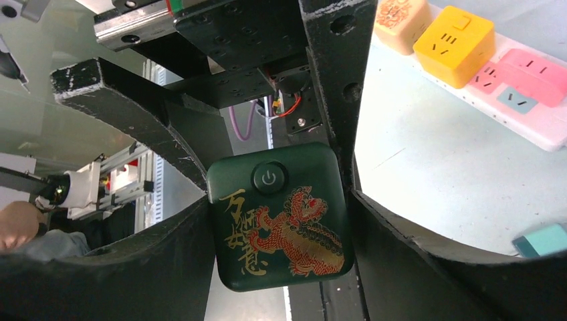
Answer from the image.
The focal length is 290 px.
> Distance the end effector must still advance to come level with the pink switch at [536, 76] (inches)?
5.9 inches
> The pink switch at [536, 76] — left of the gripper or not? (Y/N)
N
